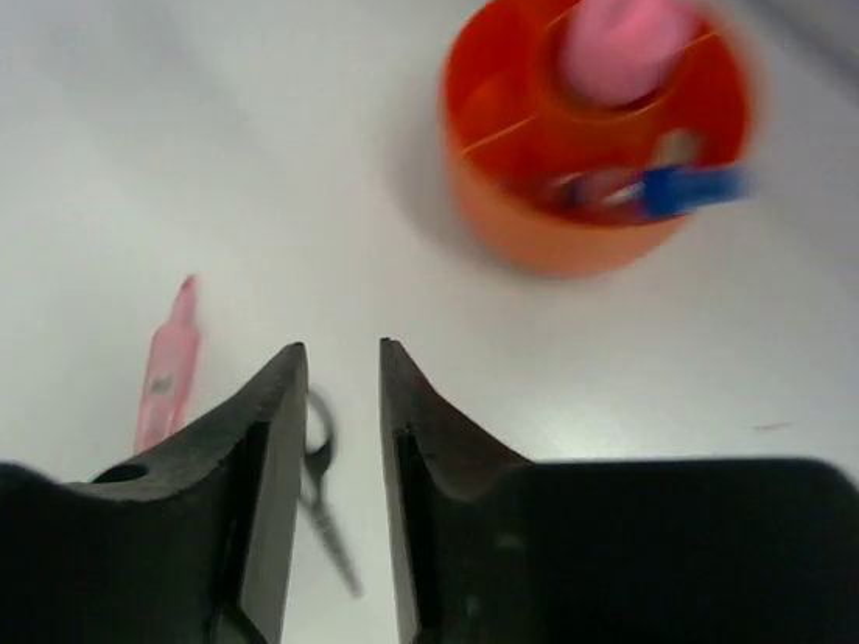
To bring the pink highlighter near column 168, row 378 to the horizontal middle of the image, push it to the right.
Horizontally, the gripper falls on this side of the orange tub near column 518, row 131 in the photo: left
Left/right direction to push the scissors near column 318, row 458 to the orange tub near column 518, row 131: right.
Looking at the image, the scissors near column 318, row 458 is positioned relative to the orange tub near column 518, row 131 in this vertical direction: down.
